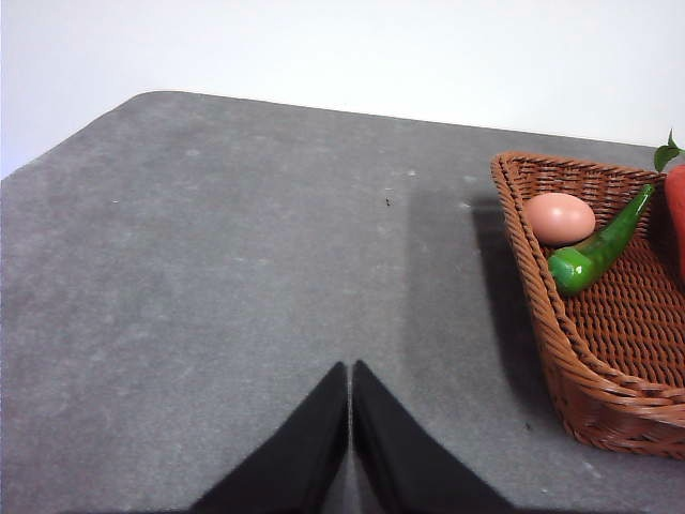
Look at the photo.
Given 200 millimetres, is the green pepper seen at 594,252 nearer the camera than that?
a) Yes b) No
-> b)
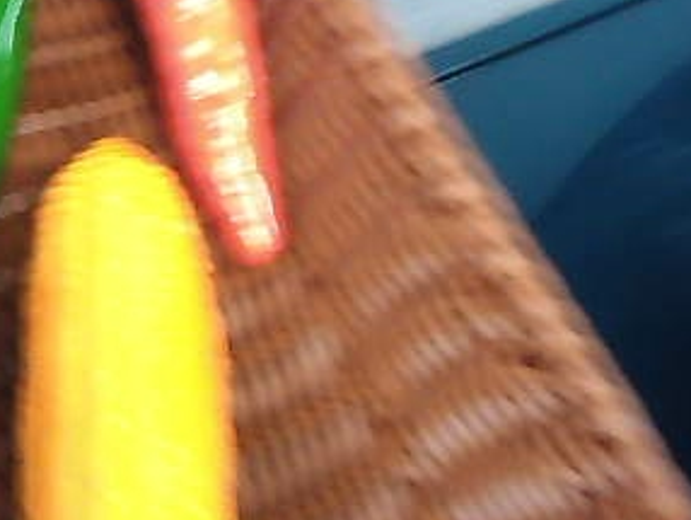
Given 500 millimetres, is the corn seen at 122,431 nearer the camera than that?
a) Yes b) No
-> a)
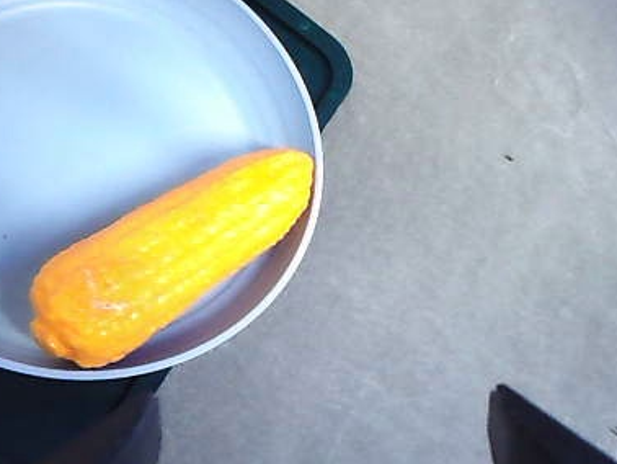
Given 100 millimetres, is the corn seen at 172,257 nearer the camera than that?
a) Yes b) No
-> b)
